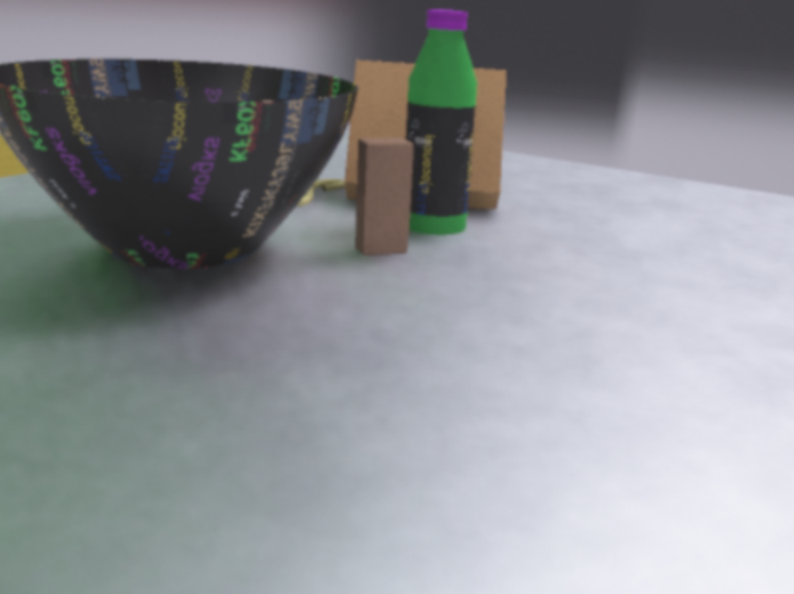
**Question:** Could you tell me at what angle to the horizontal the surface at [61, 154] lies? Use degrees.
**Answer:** 64

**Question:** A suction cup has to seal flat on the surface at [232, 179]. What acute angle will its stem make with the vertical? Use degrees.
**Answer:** 62

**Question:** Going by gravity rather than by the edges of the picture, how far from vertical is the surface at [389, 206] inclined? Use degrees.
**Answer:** 0

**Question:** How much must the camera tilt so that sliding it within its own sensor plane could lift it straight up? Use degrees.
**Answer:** 20

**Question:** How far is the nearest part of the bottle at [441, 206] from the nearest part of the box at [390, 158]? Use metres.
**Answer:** 0.042

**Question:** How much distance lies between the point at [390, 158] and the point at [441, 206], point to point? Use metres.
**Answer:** 0.087

